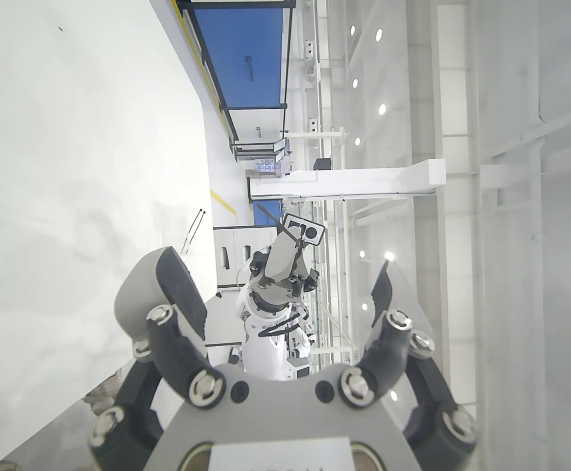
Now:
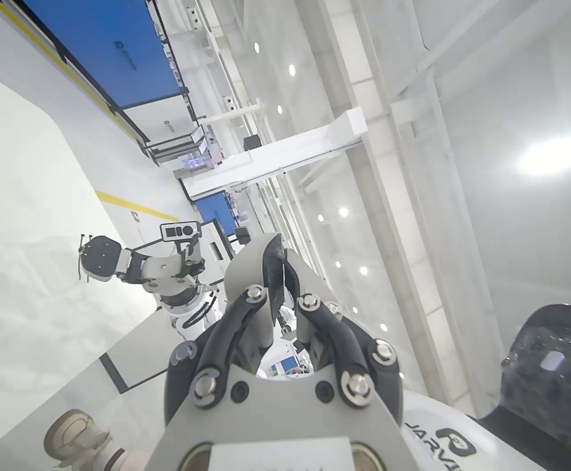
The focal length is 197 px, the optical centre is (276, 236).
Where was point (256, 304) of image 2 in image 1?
moved
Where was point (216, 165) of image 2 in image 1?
[283, 175]
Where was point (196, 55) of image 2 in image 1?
[298, 79]
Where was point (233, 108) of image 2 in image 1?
[314, 130]
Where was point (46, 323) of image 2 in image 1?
hidden
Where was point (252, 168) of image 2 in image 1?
[314, 187]
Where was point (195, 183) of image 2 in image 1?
[260, 185]
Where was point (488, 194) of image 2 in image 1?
out of view
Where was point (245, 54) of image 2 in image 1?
[342, 86]
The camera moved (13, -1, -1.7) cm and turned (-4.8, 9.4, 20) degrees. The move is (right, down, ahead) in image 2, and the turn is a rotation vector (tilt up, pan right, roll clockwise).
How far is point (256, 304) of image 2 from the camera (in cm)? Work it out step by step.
In image 1: it moved, so can't triangulate
Estimated depth ≈ 8.3 cm
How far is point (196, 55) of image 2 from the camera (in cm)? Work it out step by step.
In image 1: (298, 79)
Lens distortion: small
Without the rotation = (298, 79) rotated by (4.8, -9.4, -20) degrees = (203, 55)
Disparity in x = 203 − 196 = 7 px, too small to triangulate
Estimated depth ≈ 358.4 cm
